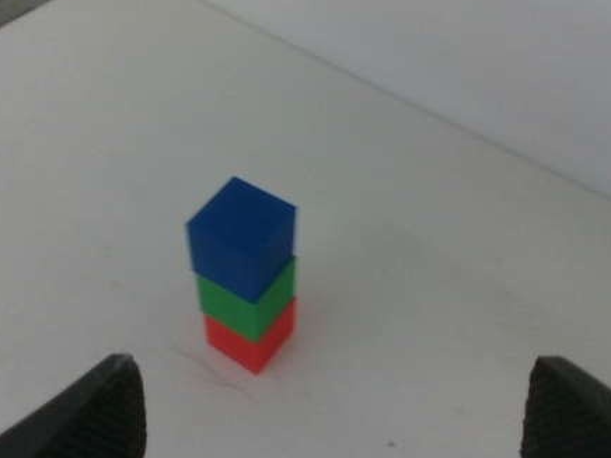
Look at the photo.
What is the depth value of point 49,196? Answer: Around 58.4 centimetres.
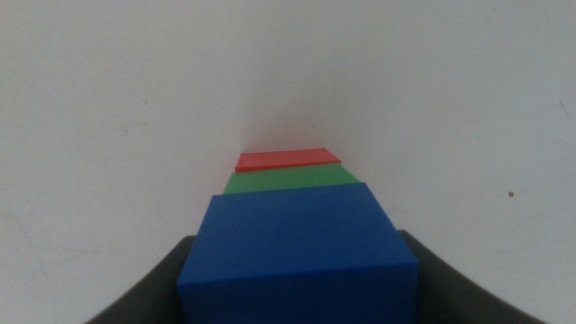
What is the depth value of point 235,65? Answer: Around 23.1 centimetres.
